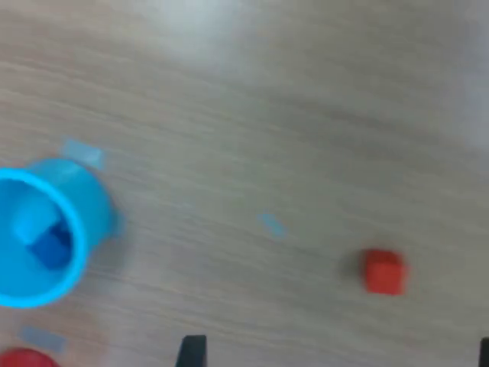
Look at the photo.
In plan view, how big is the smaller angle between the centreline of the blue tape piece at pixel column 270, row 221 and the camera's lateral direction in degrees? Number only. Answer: 46
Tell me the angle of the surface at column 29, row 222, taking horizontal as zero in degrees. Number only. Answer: 7
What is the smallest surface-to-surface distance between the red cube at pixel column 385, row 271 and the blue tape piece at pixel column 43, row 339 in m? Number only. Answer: 0.26
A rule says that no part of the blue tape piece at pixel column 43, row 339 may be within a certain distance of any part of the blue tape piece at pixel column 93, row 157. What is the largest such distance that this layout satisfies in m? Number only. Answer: 0.16
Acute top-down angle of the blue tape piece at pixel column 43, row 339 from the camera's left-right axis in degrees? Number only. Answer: 19
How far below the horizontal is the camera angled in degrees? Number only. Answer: 73
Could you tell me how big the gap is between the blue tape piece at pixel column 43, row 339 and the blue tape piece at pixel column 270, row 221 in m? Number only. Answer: 0.21
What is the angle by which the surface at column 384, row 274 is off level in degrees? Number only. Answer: 1
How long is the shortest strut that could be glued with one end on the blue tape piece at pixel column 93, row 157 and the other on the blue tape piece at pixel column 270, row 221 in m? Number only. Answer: 0.13
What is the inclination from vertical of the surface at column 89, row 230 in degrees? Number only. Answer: 7
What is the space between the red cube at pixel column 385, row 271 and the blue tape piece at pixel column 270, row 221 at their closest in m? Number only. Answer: 0.06
